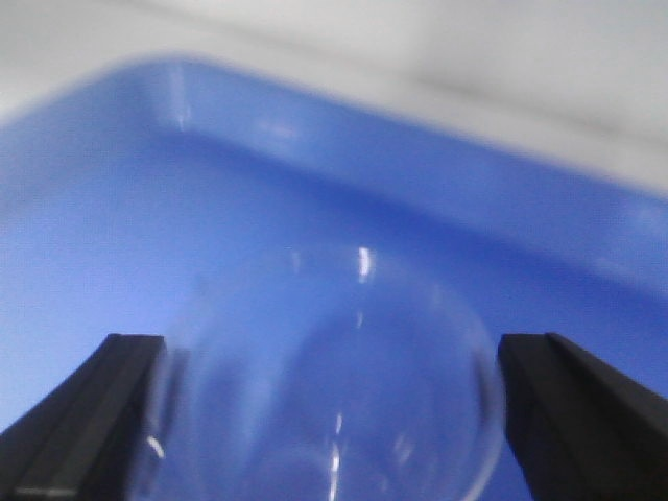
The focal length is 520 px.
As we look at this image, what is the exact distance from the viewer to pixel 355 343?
191mm

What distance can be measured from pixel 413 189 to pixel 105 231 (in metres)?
0.148

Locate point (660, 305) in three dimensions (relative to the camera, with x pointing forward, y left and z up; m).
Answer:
(0.222, -0.140, -0.031)

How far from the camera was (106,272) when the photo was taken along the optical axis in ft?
0.741

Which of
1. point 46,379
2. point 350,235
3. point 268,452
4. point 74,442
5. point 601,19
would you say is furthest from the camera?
point 601,19

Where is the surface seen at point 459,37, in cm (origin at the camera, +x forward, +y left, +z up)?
(32.2, -7.9, 12.2)

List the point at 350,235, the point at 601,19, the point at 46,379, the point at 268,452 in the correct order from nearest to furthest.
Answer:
the point at 268,452 → the point at 46,379 → the point at 350,235 → the point at 601,19

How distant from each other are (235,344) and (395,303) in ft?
0.215

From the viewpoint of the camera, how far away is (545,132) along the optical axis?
0.330 metres

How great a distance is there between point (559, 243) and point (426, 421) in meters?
0.111

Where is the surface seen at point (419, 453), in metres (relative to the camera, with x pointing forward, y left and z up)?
(0.161, -0.027, -0.068)

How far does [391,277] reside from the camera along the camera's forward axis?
0.221 meters

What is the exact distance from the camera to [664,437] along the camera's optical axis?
6.8cm

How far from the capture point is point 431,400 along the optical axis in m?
0.170

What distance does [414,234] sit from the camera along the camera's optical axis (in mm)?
251

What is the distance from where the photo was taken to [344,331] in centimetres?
19.5

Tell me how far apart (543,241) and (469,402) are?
100 millimetres

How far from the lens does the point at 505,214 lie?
9.36 inches

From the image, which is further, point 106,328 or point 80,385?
point 106,328

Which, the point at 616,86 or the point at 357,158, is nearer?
the point at 357,158

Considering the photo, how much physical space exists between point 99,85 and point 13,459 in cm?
23.4

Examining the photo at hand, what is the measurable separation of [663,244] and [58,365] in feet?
0.806

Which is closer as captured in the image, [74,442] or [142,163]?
[74,442]
